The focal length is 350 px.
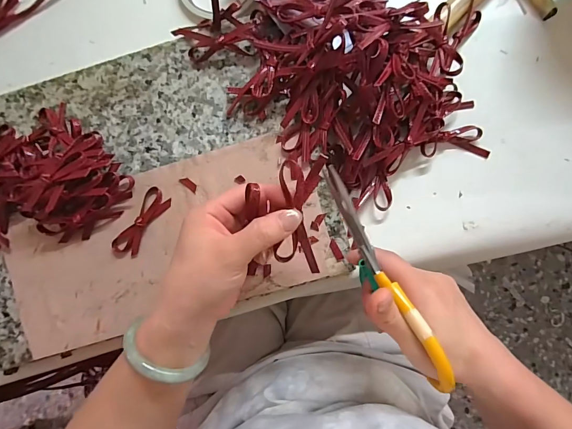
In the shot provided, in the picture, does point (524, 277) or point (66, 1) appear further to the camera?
point (524, 277)

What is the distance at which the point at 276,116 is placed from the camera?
0.35m

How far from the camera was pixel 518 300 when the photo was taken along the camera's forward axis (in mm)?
1003

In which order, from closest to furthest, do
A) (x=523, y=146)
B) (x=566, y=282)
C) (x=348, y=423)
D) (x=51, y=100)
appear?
1. (x=348, y=423)
2. (x=523, y=146)
3. (x=51, y=100)
4. (x=566, y=282)

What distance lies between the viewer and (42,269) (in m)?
0.37

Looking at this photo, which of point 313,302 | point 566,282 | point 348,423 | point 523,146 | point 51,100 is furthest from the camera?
point 566,282

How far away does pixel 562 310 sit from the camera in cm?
99.8

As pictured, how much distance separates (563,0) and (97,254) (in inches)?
21.55

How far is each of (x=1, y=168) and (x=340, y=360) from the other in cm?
40.4

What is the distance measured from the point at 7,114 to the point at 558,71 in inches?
22.81

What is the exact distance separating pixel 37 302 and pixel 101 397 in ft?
0.48

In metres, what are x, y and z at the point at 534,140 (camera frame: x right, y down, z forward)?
(0.254, -0.076, 0.348)

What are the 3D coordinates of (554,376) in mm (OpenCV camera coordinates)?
(784, 473, 991)

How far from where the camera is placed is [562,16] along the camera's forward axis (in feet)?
1.15

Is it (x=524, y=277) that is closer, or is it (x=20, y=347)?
(x=20, y=347)

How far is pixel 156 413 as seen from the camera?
0.969ft

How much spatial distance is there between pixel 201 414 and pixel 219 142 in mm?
329

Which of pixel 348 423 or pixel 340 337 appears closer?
pixel 348 423

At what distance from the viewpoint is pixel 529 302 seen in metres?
1.00

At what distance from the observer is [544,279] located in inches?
39.54

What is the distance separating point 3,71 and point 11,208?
0.17 metres

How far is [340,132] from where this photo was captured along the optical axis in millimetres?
340

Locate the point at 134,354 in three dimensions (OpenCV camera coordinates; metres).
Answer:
(-0.113, 0.105, 0.268)
